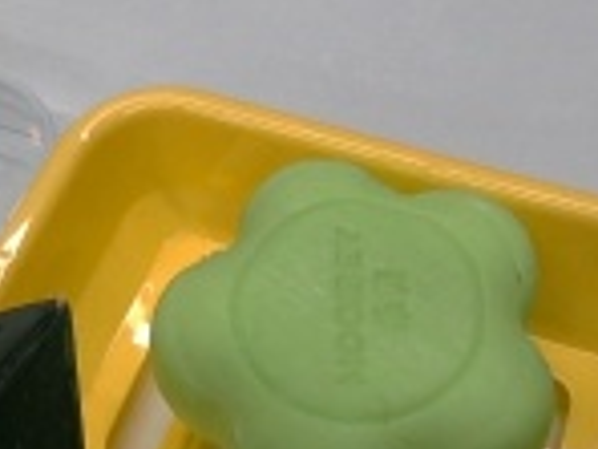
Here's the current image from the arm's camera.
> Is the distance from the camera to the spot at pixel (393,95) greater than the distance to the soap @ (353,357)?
yes
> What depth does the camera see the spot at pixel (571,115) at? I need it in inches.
8.3 inches
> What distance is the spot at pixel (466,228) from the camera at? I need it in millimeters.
141 millimeters
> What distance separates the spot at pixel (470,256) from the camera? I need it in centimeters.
13.7 centimeters
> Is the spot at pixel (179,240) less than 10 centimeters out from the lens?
no
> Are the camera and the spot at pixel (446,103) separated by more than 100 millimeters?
yes
